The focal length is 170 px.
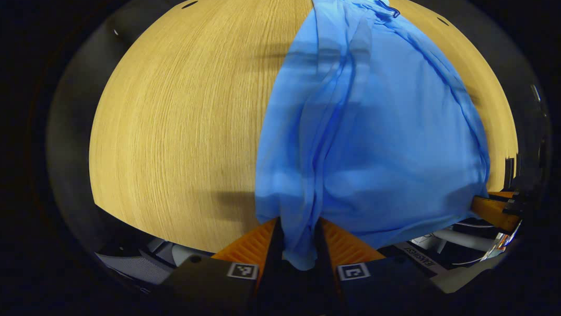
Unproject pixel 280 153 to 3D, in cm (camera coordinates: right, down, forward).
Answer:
(0.0, -0.4, 13.7)

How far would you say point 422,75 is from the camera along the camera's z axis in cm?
12.3

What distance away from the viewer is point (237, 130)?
15.2 cm

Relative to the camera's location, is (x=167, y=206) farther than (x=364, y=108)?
Yes

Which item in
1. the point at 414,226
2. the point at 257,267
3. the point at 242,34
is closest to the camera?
the point at 257,267

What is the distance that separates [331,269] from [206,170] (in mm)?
144

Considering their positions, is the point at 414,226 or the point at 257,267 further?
the point at 414,226

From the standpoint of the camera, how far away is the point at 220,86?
154 mm

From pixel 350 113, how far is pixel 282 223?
0.391 feet

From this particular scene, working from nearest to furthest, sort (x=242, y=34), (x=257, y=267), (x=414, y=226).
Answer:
(x=257, y=267), (x=414, y=226), (x=242, y=34)

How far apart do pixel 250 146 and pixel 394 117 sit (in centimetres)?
14.0

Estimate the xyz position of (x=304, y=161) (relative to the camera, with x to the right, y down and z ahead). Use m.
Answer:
(0.019, 0.003, 0.131)

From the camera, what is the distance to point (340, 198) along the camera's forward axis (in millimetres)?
128

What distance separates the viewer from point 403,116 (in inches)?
4.99

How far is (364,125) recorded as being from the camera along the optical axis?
5.16 inches

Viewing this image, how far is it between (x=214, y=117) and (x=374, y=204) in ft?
0.578

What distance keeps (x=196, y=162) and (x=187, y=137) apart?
3.2cm

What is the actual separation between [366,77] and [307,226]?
0.542ft

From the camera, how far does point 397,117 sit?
127 millimetres

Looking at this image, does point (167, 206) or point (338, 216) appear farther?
point (167, 206)

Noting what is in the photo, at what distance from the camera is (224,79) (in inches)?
6.04

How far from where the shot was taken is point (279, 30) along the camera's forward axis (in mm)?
146

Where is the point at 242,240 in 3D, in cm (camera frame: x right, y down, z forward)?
(-2.7, 6.3, 9.8)
